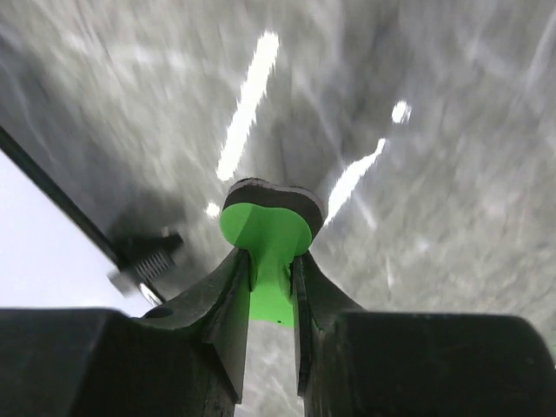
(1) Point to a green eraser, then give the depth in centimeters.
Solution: x=265, y=230, 11.7 cm
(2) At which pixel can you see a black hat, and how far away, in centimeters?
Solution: This photo doesn't show any black hat.
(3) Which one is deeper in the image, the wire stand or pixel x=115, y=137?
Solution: I don't see any wire stand in this image.
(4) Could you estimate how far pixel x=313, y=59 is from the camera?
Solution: Roughly 12.3 cm from the viewpoint.
